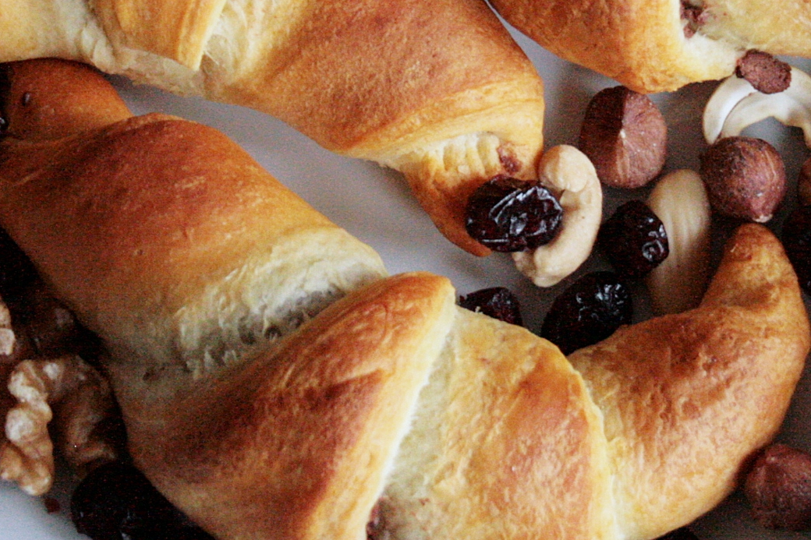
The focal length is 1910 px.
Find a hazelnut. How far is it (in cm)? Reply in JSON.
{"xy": [624, 138], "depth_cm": 28.5}
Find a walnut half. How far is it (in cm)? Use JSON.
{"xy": [24, 386], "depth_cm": 27.4}
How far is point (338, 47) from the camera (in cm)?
27.3
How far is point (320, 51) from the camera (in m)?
0.273
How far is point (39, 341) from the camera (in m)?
0.283
